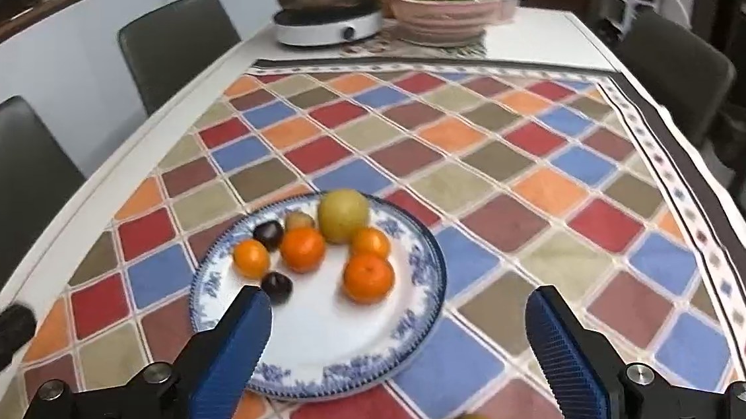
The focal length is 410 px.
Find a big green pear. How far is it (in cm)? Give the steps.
Pixel: (342, 216)
Edges: (343, 188), (343, 244)
Size in pixels = 244 - 188 = 56 px
Real size ≈ 4.9 cm
Distance from the camera = focal length * real size / size in pixels = 410 * 4.9 / 56 = 35.9 cm
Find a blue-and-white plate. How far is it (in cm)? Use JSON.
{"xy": [412, 319], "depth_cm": 28.8}
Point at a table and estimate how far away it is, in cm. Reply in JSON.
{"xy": [543, 33], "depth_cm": 86.9}
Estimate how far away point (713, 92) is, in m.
0.514
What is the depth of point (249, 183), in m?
0.448
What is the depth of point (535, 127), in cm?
52.5
